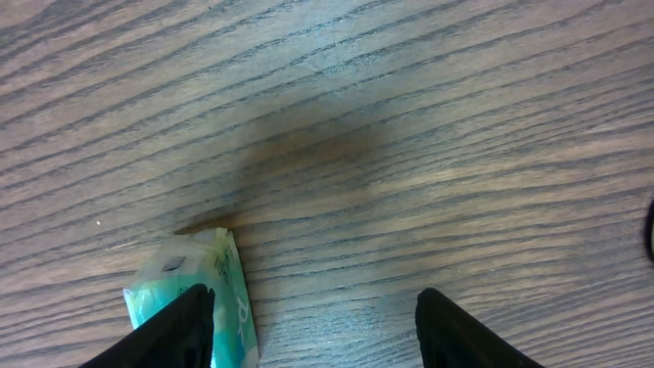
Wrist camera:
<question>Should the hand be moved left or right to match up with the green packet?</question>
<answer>Left</answer>
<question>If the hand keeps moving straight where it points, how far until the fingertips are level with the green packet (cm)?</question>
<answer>Approximately 2.0 centimeters</answer>
